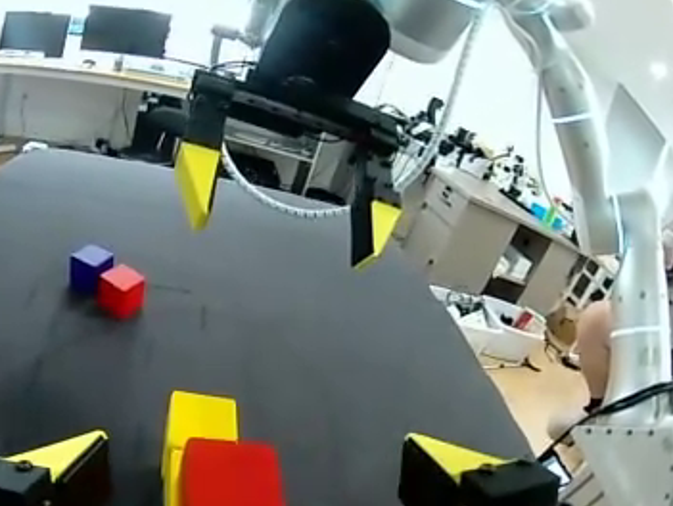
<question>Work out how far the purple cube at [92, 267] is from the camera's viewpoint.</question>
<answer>~30.5 cm.</answer>
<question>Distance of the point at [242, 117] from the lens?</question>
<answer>~24.1 cm.</answer>
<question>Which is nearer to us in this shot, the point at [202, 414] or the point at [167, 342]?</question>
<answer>The point at [202, 414].</answer>
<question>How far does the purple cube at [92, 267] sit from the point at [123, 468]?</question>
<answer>~18.6 cm.</answer>
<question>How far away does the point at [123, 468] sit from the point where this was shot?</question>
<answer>~19.4 cm.</answer>
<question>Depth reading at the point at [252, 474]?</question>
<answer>~11.4 cm.</answer>
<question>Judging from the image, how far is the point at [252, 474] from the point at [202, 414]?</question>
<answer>~5.5 cm.</answer>
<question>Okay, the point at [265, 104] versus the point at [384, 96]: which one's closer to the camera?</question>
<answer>The point at [265, 104].</answer>
